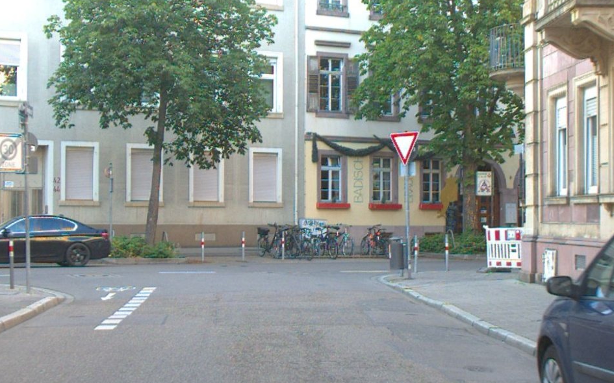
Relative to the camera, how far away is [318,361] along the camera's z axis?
1074 centimetres

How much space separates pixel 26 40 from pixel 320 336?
28247mm

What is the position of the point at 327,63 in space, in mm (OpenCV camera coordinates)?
(868, -5193, 44922)

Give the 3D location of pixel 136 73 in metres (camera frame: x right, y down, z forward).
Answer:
(-5.06, -3.32, 30.98)

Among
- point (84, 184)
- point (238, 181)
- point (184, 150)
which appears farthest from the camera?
point (238, 181)

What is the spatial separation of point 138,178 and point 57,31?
32.5ft

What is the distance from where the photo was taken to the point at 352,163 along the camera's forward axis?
144 feet

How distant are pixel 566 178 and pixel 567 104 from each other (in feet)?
4.54

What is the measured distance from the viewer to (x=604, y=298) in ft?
21.8

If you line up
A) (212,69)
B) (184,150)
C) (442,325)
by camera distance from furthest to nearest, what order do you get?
(184,150) > (212,69) > (442,325)

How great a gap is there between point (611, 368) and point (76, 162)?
34.5 meters

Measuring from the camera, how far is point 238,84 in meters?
33.5

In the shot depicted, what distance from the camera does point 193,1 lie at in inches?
1407

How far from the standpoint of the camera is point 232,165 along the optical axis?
136 ft

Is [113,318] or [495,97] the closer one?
[113,318]

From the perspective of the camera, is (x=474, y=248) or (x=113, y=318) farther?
(x=474, y=248)

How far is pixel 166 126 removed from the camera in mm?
34494

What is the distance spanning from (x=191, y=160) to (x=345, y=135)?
30.3 ft

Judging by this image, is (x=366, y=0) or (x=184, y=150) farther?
(x=366, y=0)

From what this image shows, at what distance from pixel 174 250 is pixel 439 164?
15908mm

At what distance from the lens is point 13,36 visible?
38.0 meters

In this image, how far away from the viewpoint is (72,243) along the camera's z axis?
95.8 feet

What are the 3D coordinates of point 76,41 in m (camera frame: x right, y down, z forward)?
(-7.73, -4.83, 35.10)
